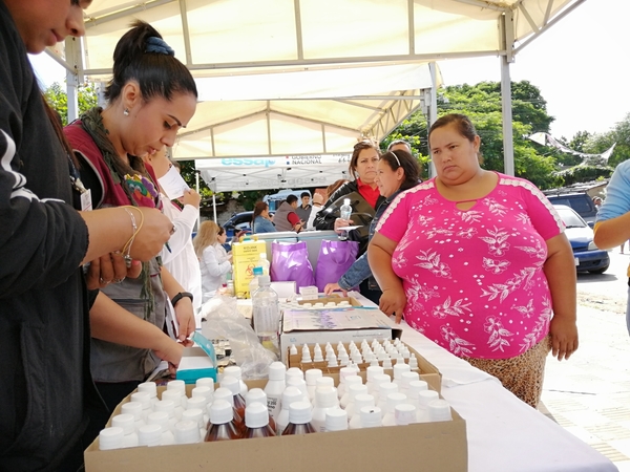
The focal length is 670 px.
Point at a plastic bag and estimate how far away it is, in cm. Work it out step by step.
Pixel: (237, 337)
Edge pixels: (210, 299), (267, 377)
Size in the image = √((267 - 210)² + (377 - 299)²) = 97 px
True size ≈ 23.4 cm
Depth = focal length × true size / size in the image = 670 × 23.4 / 97 = 161.6 cm
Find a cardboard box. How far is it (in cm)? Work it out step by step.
Pixel: (421, 370)
Edge pixels: (282, 356), (440, 374)
Size in the image = √((440 - 282)² + (374 - 356)²) = 159 px
True size ≈ 30.6 cm
Depth = focal length × true size / size in the image = 670 × 30.6 / 159 = 128.9 cm
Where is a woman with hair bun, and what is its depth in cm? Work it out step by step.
Pixel: (133, 185)
Edge pixels: (102, 424), (140, 21)
Size in the image = √((140 - 102)² + (424 - 21)²) = 405 px
True size ≈ 86.1 cm
Depth = focal length × true size / size in the image = 670 × 86.1 / 405 = 142.4 cm
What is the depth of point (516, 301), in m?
1.815
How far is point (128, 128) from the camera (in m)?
1.441
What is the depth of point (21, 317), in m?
0.991
